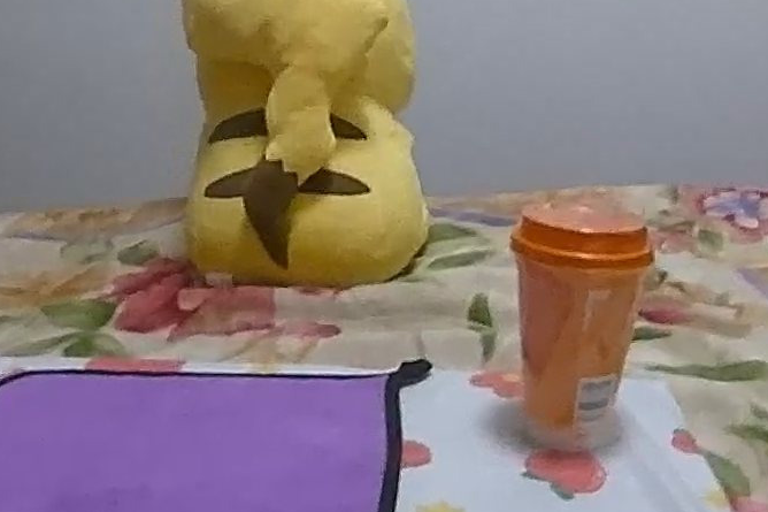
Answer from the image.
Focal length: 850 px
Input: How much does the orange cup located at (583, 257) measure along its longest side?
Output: 14.3 cm
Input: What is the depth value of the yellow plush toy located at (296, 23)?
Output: 70.6 cm
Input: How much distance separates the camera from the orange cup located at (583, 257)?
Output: 43.5 cm
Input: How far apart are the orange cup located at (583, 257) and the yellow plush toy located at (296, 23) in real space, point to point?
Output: 40.0 cm
